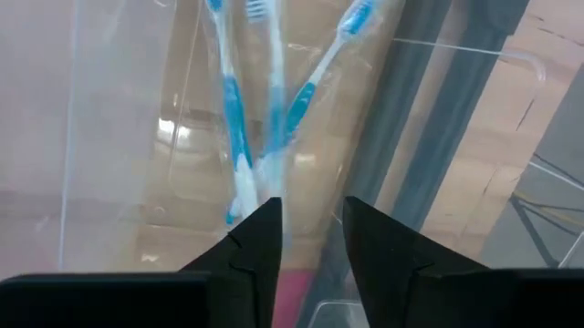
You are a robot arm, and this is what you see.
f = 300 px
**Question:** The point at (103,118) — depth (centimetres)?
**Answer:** around 18.3 centimetres

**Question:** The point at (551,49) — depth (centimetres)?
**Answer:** around 24.5 centimetres

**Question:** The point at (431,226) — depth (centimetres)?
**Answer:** around 28.4 centimetres

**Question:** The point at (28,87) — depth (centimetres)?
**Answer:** around 16.8 centimetres

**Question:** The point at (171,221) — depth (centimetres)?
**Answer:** around 21.8 centimetres

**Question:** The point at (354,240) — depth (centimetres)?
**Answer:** around 9.3 centimetres

